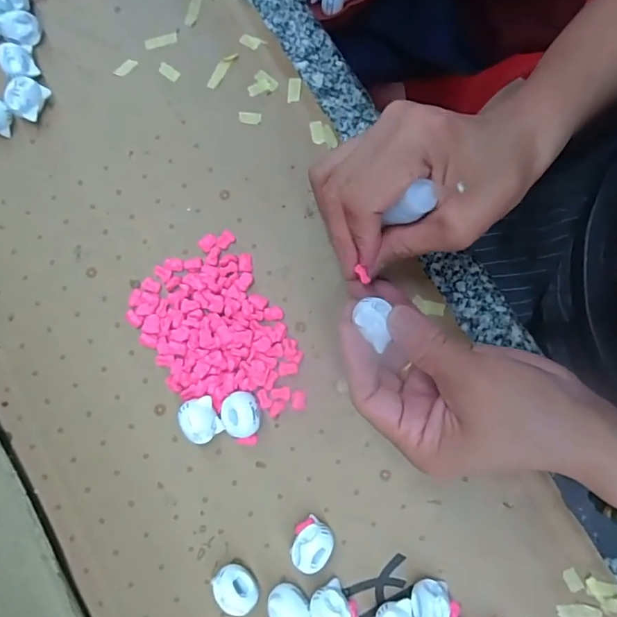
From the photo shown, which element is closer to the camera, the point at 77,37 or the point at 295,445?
the point at 295,445

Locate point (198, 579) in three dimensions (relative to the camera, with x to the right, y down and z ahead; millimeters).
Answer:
(-62, 155, 278)

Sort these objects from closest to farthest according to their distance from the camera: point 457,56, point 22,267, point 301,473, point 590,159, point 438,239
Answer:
point 438,239 < point 301,473 < point 22,267 < point 590,159 < point 457,56

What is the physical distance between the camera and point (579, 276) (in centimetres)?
34.9

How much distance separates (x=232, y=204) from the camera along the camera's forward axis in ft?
1.005

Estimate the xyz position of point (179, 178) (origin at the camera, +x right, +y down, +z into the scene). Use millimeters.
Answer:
(-83, -85, 315)

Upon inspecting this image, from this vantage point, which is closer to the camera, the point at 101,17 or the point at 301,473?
the point at 301,473

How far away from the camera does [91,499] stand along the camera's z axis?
29.3 cm

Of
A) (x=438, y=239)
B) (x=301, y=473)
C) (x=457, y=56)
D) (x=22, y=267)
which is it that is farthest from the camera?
(x=457, y=56)

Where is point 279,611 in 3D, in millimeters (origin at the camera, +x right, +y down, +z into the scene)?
(-15, 158, 252)

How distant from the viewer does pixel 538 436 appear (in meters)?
0.211

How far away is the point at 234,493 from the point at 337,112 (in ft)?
0.825

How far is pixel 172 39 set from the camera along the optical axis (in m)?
0.328

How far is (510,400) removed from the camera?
207mm

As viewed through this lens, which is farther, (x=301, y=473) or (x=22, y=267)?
(x=22, y=267)

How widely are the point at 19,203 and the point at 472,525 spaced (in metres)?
0.347

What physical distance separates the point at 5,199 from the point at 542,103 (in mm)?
341

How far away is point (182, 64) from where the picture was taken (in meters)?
0.324

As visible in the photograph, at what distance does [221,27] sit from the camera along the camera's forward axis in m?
0.325

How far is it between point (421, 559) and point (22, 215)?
32.8 cm

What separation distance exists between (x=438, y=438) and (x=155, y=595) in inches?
7.43

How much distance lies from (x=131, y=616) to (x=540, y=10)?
573 mm

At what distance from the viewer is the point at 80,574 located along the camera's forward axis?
287mm
